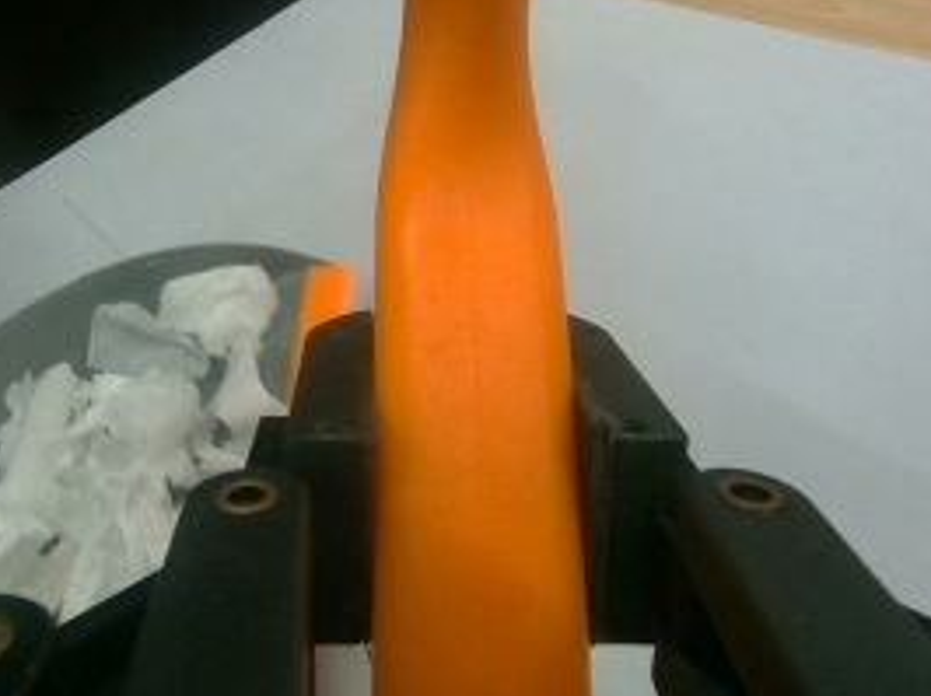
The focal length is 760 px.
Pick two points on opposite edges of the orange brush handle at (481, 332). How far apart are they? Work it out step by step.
Real span ≈ 2.2 cm
Edge pixels: (378, 335), (563, 330)
Span in pixels = sqrt((563 - 378)^2 + (335 - 330)^2) = 185 px
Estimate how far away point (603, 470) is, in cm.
7.8
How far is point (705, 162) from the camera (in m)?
0.31
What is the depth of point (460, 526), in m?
0.08
